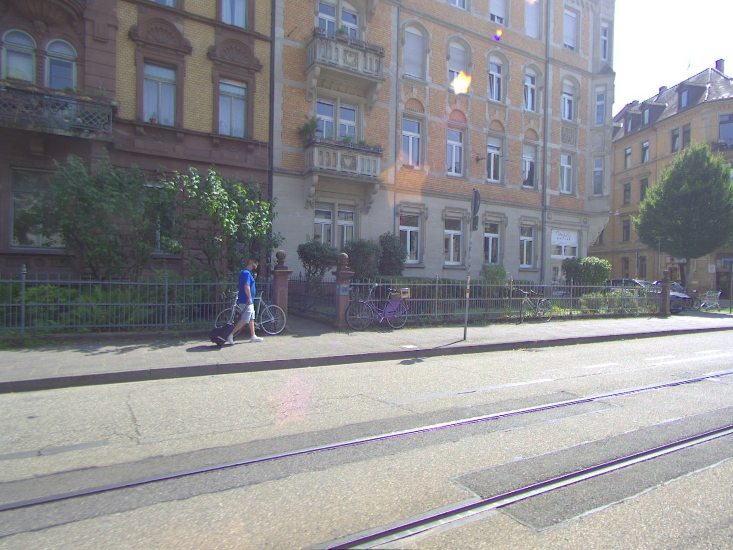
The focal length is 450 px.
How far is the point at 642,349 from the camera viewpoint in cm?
985

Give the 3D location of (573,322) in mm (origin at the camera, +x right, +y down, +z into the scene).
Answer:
(6506, 1424, 14114)

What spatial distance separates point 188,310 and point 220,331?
3.05 meters

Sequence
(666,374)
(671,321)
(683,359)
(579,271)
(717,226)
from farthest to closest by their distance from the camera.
1. (717,226)
2. (579,271)
3. (671,321)
4. (683,359)
5. (666,374)

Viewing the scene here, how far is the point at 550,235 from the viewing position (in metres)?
24.5

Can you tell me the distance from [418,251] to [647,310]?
9.62 m

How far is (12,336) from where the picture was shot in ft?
26.6

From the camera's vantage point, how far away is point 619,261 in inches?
1839

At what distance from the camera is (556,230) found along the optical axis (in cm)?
2481

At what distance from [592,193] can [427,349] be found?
2056 centimetres

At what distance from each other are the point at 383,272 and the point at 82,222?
10.5 meters

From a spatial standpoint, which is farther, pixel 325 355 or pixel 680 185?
pixel 680 185

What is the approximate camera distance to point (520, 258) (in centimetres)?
2368

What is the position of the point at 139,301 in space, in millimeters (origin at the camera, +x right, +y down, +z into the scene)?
(-4661, 530, 9286)

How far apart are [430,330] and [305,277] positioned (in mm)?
4814

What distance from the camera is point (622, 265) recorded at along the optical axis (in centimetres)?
4632

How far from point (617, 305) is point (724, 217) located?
11833mm

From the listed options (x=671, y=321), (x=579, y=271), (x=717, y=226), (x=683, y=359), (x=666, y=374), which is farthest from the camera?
(x=717, y=226)

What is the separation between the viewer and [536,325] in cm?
1307

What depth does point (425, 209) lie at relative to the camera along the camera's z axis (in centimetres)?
2020

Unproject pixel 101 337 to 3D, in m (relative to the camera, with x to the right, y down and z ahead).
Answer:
(-5.18, 1.16, 8.81)

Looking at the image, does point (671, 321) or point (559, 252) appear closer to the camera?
point (671, 321)

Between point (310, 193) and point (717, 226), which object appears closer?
point (310, 193)
